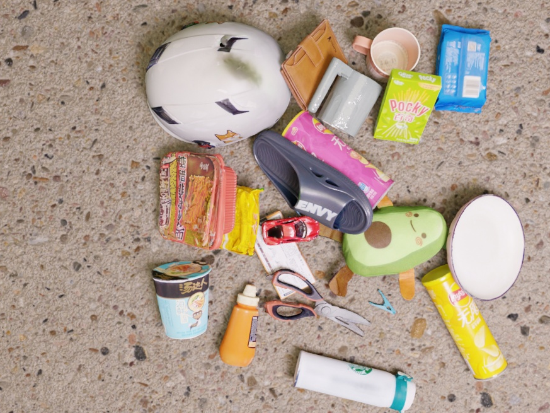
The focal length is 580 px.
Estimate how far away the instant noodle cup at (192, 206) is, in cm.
103.0
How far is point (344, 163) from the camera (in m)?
1.001
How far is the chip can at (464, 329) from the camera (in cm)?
107.3
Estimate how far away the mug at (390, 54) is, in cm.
102.9
